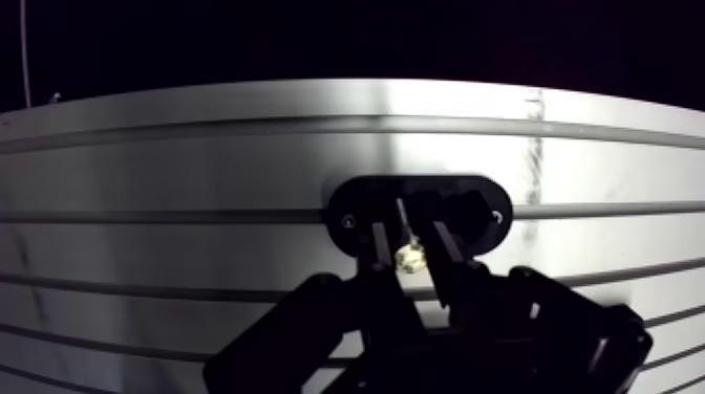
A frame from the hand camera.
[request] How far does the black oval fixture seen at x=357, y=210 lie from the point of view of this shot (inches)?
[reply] Estimated at 8.4 inches.
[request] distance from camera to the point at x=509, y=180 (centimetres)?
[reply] Roughly 21.7 centimetres from the viewpoint.
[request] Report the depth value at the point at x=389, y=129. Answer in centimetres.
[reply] The point at x=389, y=129 sits about 21.3 centimetres away.
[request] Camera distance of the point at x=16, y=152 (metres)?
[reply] Close to 0.211 metres.
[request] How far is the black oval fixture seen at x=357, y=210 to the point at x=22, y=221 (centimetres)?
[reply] Close to 23.5 centimetres.
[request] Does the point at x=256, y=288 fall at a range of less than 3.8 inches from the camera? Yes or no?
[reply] no
